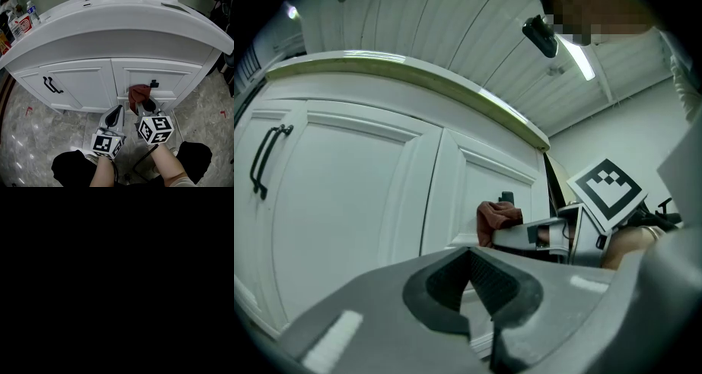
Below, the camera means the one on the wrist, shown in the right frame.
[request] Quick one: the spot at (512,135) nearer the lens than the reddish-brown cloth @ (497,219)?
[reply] Nope.
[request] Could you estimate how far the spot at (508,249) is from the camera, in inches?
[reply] Around 5.4 inches.
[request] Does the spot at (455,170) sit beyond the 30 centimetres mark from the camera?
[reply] Nope.
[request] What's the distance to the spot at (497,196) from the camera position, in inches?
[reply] Around 8.7 inches.
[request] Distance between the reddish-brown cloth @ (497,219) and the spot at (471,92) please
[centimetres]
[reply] Around 25.8 centimetres.
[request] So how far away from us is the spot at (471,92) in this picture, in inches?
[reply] Around 8.2 inches.
